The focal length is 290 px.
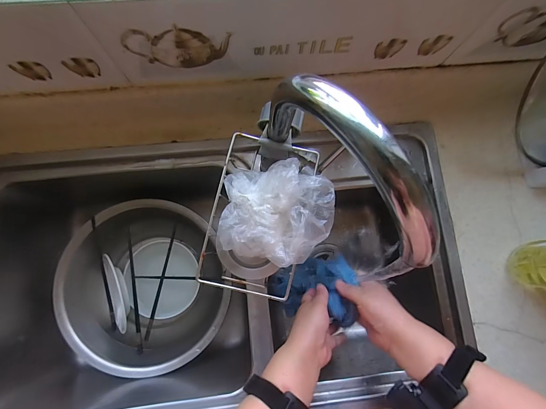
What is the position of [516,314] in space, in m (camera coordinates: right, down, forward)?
(0.383, 0.173, 0.463)

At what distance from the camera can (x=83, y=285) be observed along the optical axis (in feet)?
1.917

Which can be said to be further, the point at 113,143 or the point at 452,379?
the point at 113,143

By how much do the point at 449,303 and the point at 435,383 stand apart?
176 millimetres

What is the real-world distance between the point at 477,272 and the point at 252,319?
1.187ft

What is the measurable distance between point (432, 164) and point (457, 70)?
0.480ft

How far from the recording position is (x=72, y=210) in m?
0.635

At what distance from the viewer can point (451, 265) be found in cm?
46.4

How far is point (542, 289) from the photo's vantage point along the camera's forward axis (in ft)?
1.533

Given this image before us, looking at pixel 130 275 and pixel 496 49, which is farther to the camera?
pixel 130 275

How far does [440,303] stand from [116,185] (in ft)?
2.322

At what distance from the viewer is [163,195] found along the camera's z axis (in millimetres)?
766

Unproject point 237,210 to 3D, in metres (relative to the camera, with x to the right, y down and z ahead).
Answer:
(-0.035, 0.006, 0.296)

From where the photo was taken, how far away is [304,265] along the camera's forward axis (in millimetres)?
580

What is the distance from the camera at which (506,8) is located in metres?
0.341

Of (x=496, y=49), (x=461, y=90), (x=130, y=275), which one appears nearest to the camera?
(x=496, y=49)

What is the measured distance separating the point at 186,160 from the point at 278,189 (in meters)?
0.248

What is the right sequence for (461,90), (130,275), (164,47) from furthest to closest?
1. (130,275)
2. (461,90)
3. (164,47)

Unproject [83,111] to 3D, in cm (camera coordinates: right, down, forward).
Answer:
(-27.9, -13.7, 43.4)

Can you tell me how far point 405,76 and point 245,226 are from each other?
352 mm

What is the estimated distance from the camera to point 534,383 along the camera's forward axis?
1.464ft

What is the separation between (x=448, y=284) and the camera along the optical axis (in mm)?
465
